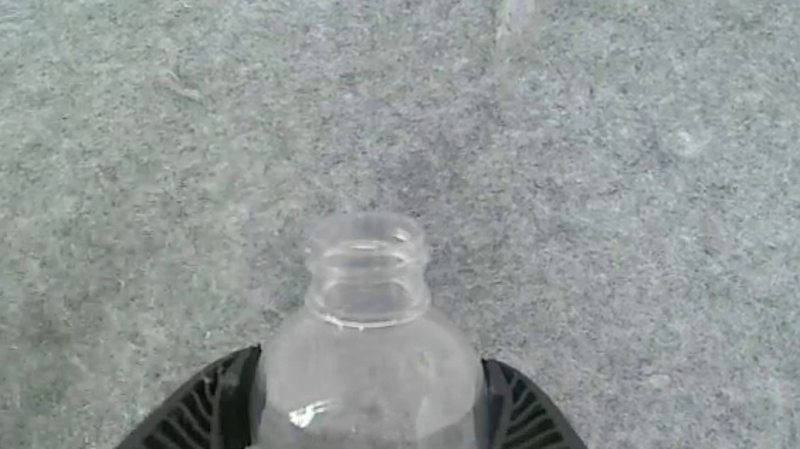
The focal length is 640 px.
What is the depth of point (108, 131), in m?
0.304
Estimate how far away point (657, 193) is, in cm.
28.9
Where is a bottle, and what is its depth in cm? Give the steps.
Pixel: (369, 422)
Edges: (251, 411), (485, 411)
Apparent size = 485 − 251 = 234 px
Physical size ≈ 4.5 cm
Distance = focal length × physical size ÷ apparent size = 640 × 4.5 ÷ 234 = 12.3 cm
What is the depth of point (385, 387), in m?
0.120
